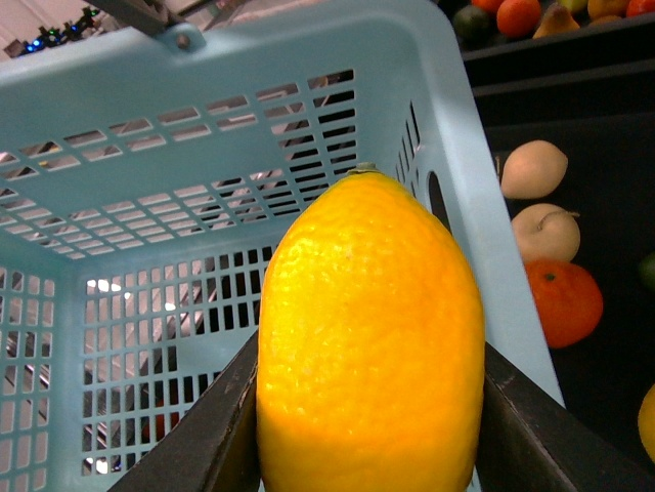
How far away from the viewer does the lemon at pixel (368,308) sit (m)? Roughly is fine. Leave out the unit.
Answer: 0.07
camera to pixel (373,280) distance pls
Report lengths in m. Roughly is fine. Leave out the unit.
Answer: 0.07
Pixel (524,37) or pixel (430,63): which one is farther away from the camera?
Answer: pixel (524,37)
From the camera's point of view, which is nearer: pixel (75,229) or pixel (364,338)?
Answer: pixel (364,338)
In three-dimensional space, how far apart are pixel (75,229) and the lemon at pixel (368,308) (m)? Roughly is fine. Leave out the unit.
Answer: 0.33
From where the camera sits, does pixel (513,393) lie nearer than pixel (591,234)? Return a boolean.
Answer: True
